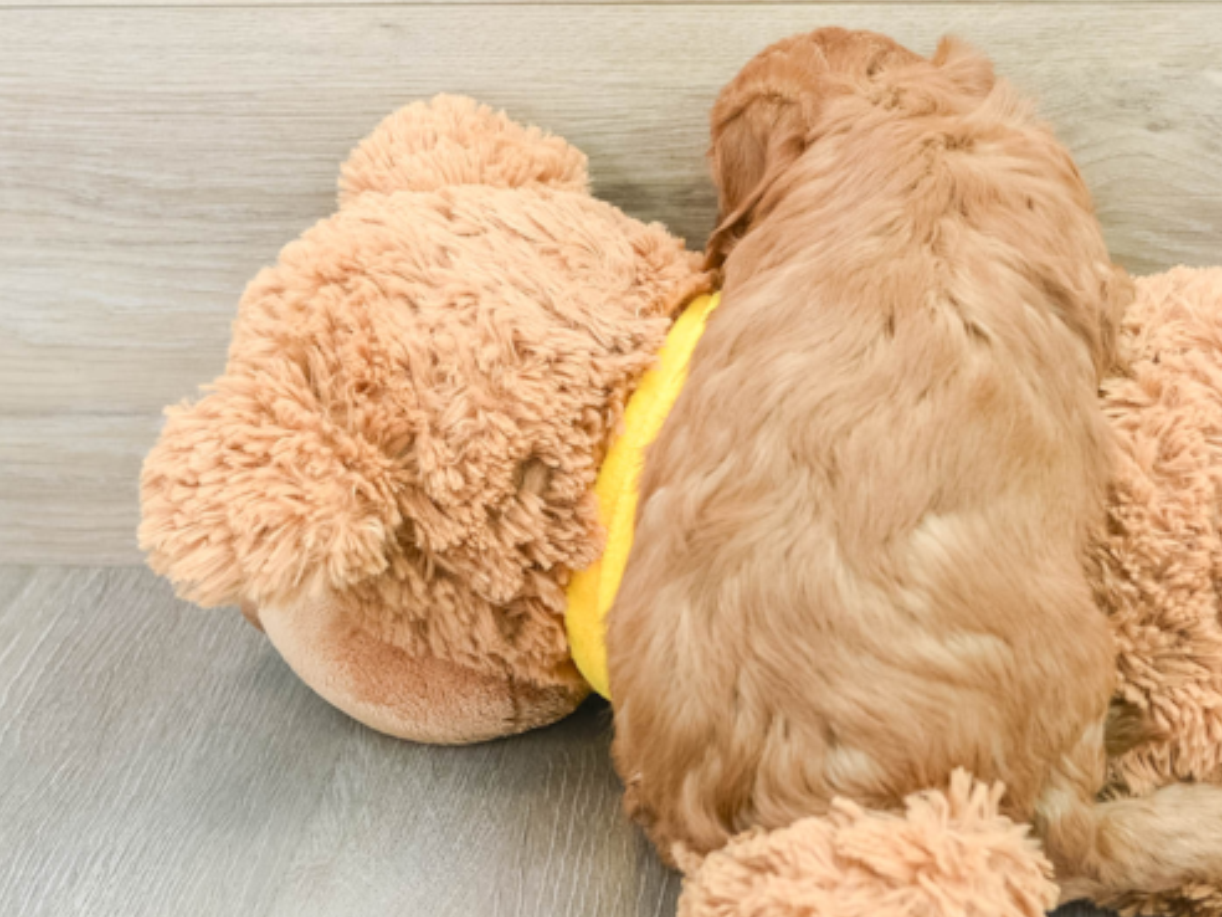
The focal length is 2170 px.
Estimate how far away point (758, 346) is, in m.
0.684
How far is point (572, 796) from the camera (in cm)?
80.3
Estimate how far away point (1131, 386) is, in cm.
72.7
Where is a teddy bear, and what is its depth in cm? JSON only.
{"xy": [1208, 582], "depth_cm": 70.9}
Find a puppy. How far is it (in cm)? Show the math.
Position in the image: (892, 483)
Edge pixels: (870, 36), (900, 796)
Size in the image = √((900 - 870)² + (796 - 36)²) = 761 px
True size ≈ 23.6 cm
Depth = focal length · true size / size in the image = 2170 · 23.6 / 761 = 67.3 cm
